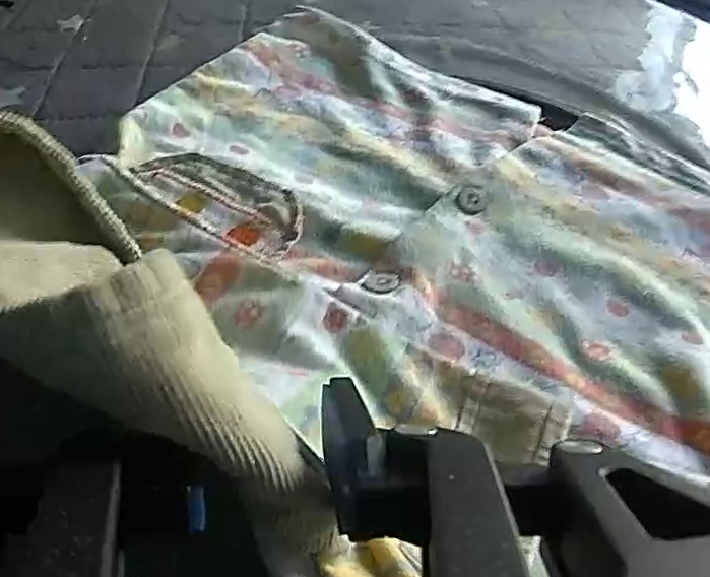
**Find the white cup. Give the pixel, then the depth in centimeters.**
white cup not found

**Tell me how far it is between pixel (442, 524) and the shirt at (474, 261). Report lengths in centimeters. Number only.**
23.3

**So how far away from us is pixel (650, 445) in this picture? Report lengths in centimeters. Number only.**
23.8

